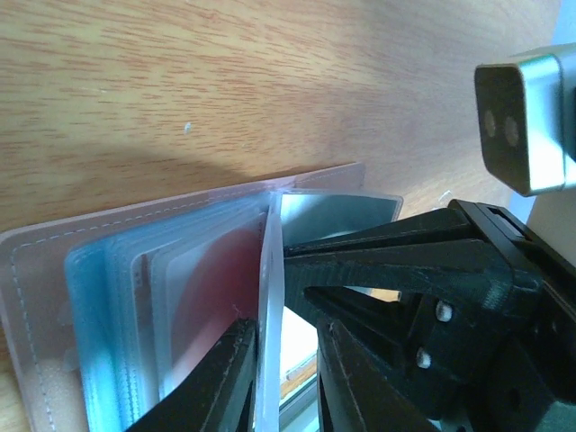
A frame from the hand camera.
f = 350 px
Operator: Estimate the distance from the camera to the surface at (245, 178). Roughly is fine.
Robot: About 5 in from the camera.
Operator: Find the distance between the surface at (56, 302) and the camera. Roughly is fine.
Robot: Maybe 3 in.
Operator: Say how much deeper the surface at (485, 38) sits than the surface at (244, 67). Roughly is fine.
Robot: By about 7 in.
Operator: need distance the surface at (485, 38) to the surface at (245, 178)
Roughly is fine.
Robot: 11 in
